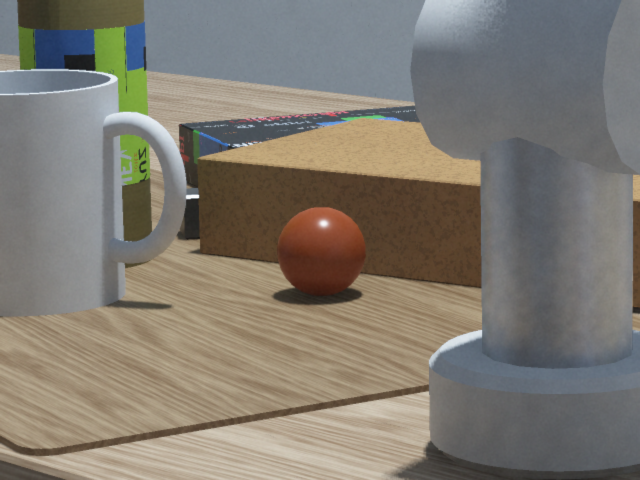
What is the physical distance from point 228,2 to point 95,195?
3.378m

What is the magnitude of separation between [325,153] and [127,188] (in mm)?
100

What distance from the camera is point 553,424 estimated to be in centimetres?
86.0

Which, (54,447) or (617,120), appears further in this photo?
(54,447)

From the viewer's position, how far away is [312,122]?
4.721 feet

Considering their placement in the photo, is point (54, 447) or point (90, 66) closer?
point (54, 447)

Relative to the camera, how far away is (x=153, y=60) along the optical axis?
15.058 feet

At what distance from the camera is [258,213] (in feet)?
3.997

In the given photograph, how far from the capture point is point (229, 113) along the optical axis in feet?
5.640

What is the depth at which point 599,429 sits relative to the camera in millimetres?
861

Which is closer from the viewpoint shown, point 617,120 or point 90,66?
point 617,120

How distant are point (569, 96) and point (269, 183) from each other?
38.5cm

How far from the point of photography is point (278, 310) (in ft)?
3.669

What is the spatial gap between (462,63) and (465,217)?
0.292 metres

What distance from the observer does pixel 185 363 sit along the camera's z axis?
3.372 feet

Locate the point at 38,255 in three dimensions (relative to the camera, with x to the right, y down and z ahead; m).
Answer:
(-0.123, 0.007, 1.113)

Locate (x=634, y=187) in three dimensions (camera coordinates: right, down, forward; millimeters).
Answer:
(139, -23, 1127)
